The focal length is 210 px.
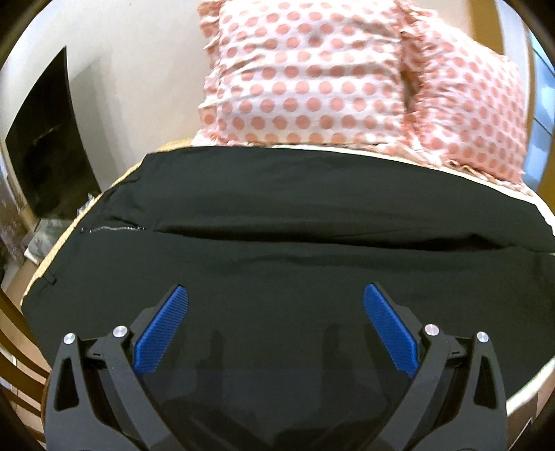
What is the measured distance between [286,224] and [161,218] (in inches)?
5.76

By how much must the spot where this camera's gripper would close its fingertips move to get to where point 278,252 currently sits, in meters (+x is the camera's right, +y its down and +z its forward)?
(0.002, -0.013, 0.052)

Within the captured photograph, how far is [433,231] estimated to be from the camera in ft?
0.559

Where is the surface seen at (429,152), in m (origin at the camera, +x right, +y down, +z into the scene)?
(0.320, -0.156, 0.341)

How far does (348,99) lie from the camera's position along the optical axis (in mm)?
334

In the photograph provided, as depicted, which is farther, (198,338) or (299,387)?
(198,338)

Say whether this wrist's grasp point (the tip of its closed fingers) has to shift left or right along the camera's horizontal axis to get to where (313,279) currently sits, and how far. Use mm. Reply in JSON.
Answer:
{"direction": "right", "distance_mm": 30}

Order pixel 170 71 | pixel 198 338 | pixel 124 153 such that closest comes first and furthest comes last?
pixel 198 338 < pixel 170 71 < pixel 124 153

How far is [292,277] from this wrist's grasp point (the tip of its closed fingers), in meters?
0.037

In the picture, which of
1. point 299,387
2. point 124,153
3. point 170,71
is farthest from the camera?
point 124,153

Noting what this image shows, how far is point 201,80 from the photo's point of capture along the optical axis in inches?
18.00

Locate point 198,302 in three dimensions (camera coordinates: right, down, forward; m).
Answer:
(-0.060, 0.058, 0.152)

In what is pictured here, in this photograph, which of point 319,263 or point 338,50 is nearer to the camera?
point 319,263

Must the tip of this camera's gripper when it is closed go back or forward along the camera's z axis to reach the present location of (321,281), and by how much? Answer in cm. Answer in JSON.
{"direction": "forward", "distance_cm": 3.0}

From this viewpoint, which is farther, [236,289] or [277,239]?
[277,239]

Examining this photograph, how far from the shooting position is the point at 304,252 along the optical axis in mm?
182

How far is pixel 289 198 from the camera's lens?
8.95 inches

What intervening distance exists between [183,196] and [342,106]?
1.049 ft

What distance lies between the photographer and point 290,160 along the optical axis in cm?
31.7

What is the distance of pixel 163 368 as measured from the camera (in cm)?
11.0

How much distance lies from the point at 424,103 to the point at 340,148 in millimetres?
257

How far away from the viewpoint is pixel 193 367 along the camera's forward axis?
113 mm

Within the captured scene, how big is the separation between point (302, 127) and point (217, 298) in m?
0.345

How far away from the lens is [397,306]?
3.15 inches

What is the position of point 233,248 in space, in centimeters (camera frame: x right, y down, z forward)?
(-3.8, 1.9, 18.9)

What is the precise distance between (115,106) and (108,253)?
2.214ft
